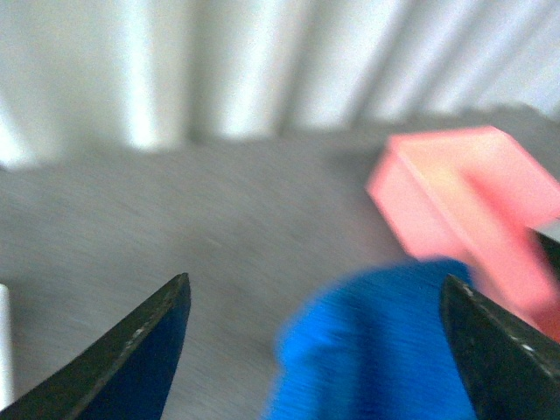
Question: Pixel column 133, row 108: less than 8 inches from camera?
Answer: No.

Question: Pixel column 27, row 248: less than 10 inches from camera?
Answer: No.

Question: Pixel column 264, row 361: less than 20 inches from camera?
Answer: Yes.

